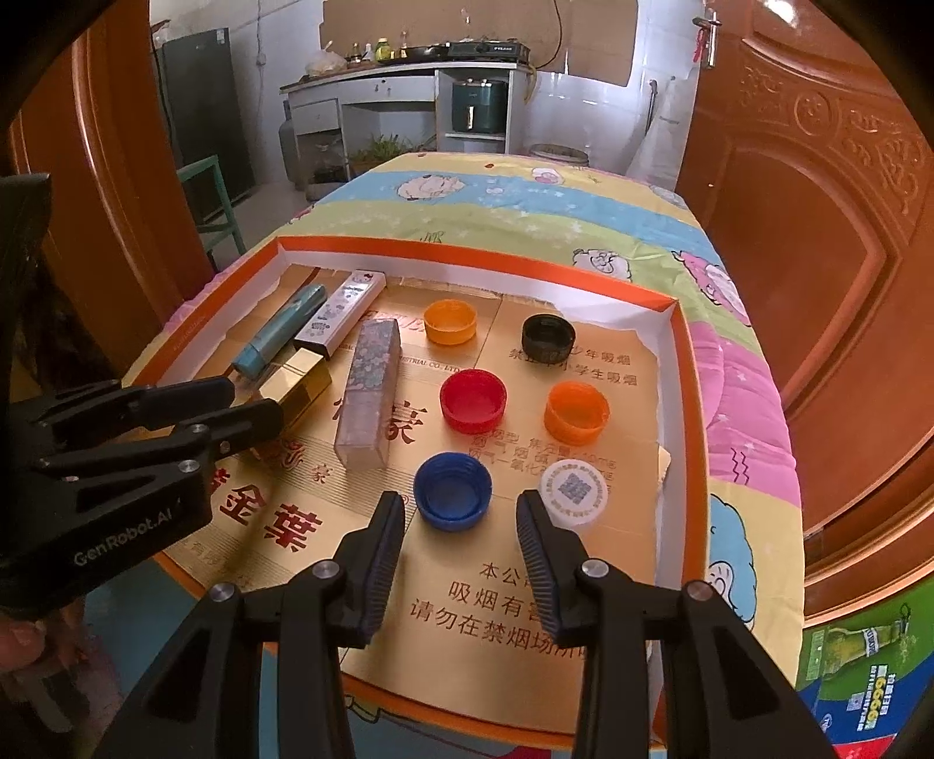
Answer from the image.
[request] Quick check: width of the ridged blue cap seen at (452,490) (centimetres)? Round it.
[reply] 3 cm
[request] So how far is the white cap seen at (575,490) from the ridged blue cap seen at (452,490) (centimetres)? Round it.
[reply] 5 cm
